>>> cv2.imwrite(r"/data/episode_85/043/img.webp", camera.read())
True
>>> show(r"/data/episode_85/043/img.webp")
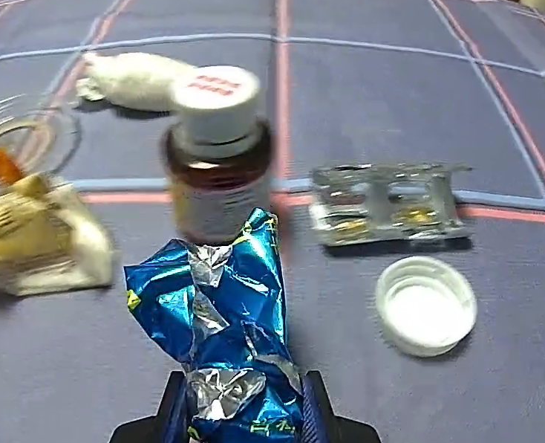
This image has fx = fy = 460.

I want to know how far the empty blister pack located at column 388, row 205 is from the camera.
Around 0.213 m.
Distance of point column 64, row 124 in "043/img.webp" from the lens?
Around 0.257 m.
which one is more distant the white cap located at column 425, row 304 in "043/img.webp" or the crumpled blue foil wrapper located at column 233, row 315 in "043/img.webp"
The white cap.
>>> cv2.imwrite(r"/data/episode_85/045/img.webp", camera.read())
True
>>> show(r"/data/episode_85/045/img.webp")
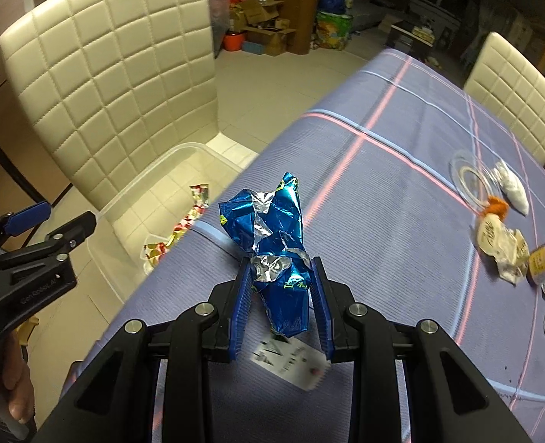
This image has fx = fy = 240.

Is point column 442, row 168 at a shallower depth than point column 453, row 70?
Yes.
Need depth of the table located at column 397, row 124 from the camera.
Around 0.232 m.
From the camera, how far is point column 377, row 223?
Around 0.170 m.
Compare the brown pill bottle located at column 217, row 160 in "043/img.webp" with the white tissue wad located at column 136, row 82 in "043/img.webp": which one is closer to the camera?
The brown pill bottle.
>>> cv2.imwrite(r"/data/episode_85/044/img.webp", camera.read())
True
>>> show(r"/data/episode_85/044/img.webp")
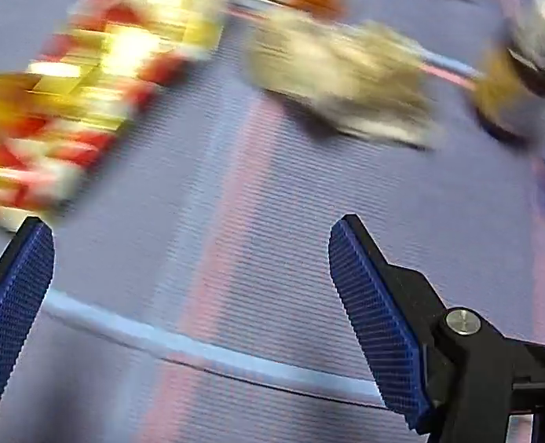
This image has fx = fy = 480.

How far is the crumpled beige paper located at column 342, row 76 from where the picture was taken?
Around 0.183 m.
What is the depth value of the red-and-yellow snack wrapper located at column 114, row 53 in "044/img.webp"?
Around 0.178 m.
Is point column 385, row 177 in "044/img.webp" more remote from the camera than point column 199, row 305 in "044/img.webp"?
Yes.
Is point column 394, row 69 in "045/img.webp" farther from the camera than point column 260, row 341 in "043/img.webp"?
Yes.
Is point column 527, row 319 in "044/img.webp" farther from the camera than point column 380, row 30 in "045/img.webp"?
No.
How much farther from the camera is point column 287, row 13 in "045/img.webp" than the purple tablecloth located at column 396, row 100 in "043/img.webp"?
1.215 m.
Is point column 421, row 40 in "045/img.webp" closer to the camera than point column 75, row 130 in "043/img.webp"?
No.
